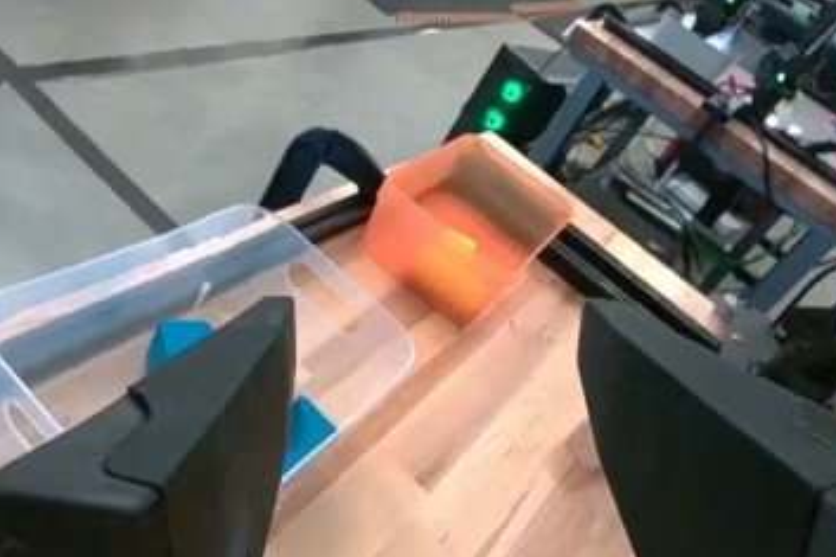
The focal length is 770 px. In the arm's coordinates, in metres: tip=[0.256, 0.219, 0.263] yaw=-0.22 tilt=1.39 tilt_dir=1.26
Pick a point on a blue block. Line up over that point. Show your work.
Blue block: pixel (311, 432)
Going straight down, the gripper lands: below the picture
Gap right in the picture ≈ 0.063 m
Gap up in the picture ≈ 0.205 m
Picture right, in the arm's axes = (cos(yaw), sin(yaw)) = (cos(-0.22), sin(-0.22)) = (0.976, -0.218)
Picture up, in the arm's axes = (-sin(yaw), cos(yaw)) = (0.218, 0.976)
Move = gap right × picture right + gap up × picture up = 0.063 × (0.976, -0.218) + 0.205 × (0.218, 0.976) = (0.106, 0.186) m
Target = tip + move = (0.256, 0.219) + (0.106, 0.186) = (0.362, 0.405) m
Distance to move = √(0.106² + 0.186²) = 0.214 m
Lined up already (within 0.02 m)? 0.214 ≥ 0.02, so no
